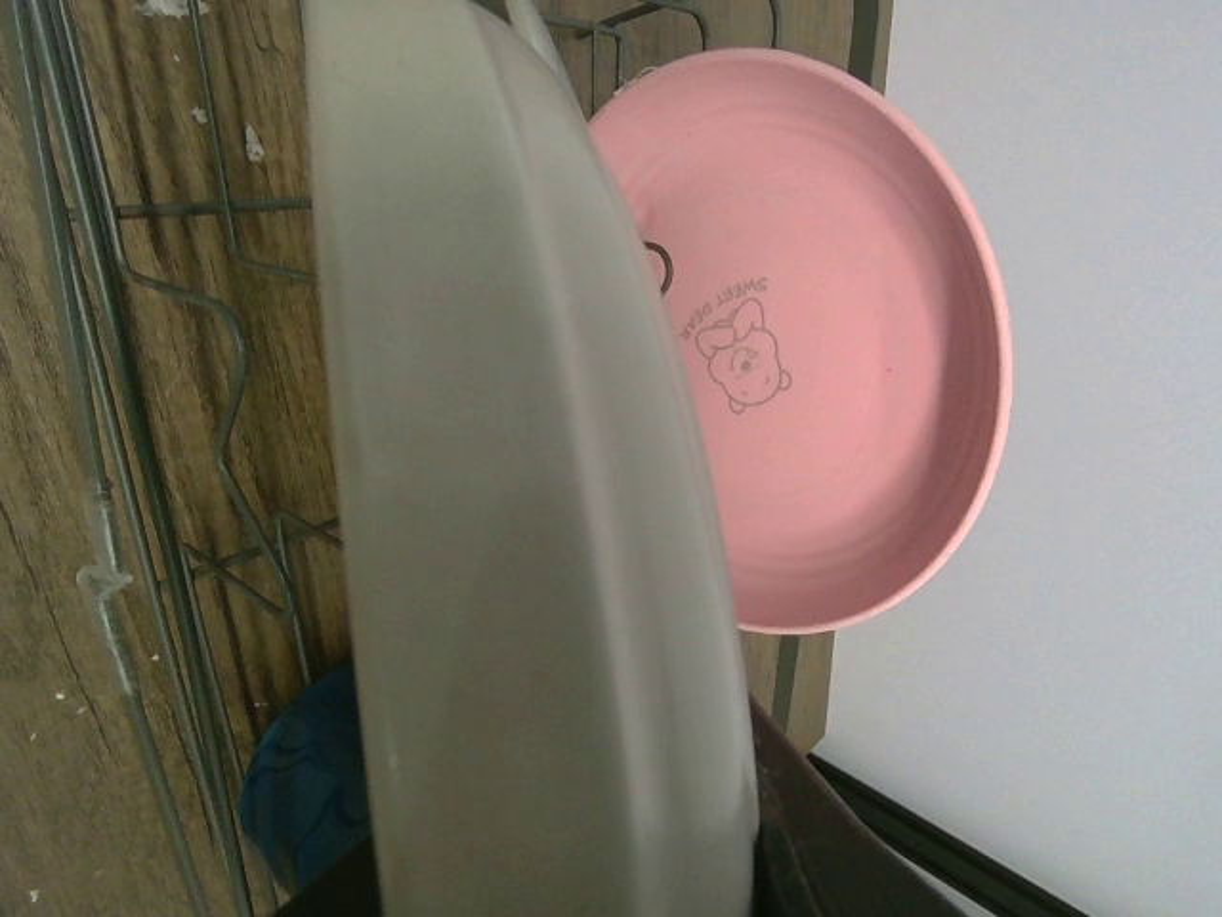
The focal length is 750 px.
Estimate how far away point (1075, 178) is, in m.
0.445
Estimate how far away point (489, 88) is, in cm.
6.5
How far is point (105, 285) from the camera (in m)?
0.213
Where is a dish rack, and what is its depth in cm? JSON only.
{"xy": [134, 511], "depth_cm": 23.5}
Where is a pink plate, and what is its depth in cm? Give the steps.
Position in the image: (837, 300)
Endpoints: (751, 51), (912, 591)
Size in the image = √((912 − 751)² + (591 − 51)²) = 563 px
True size ≈ 16.7 cm
Depth = focal length × true size ÷ size in the image = 750 × 16.7 ÷ 563 = 22.2 cm
